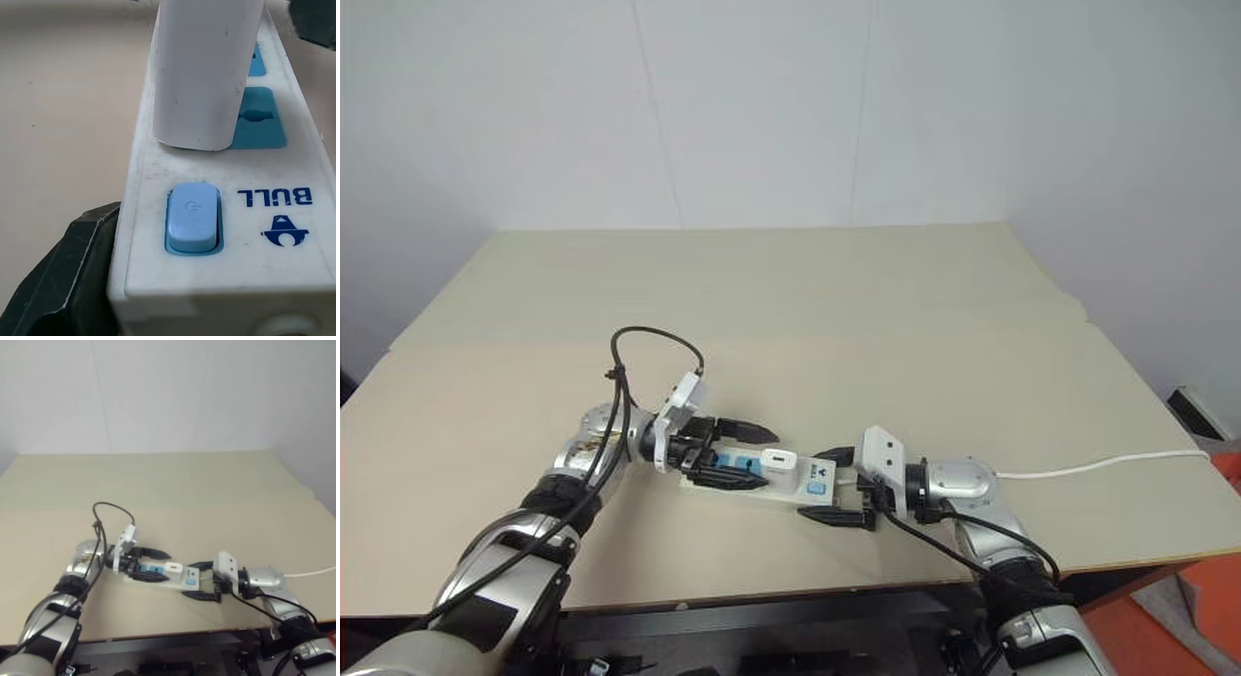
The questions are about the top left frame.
How far should the jaws open to grab the light-blue rocker switch near (191, 218)? Report lengths in centimetres.
1.1 centimeters
